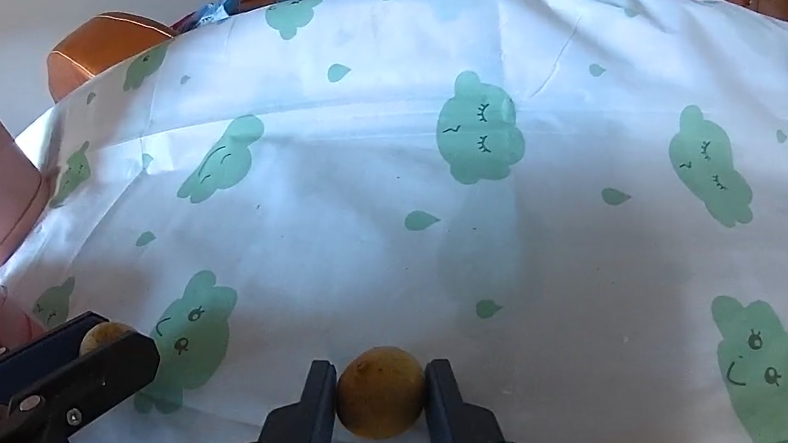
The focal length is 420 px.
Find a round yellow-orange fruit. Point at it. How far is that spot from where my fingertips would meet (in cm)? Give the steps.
Where the fingertips would meet: pixel (379, 380), depth ≈ 12.9 cm
Round yellow-orange fruit: pixel (379, 401), depth ≈ 10.5 cm
Ahead = object depth − fingertip depth = 10.5 − 12.9 = -2.4 cm
Right of the fingertips ≈ 0.0 cm
Down from the fingertips ≈ -0.1 cm
Straight-line distance = √(ahead² + right² + down²) = √((-2.4)² + 0.0² + (-0.1)²) = 2.4 cm
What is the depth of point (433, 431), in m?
0.10
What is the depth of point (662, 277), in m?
0.13
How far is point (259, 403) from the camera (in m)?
0.13
